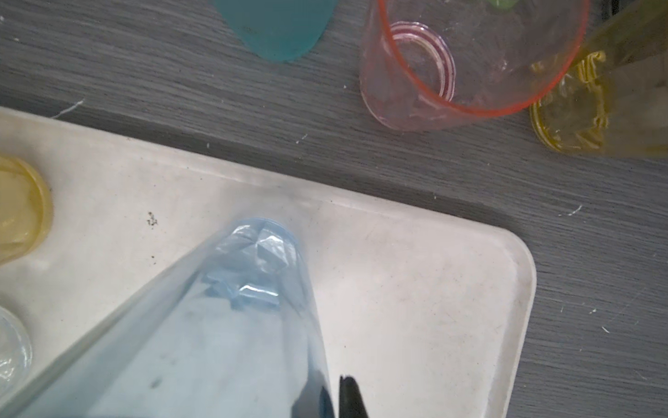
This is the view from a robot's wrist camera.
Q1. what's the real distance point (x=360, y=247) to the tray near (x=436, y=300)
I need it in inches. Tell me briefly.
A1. Around 2.5 inches, point to point.

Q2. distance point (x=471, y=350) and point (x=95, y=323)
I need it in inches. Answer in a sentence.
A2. My estimate is 9.7 inches.

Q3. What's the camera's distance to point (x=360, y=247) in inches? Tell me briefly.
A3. Looks like 8.0 inches.

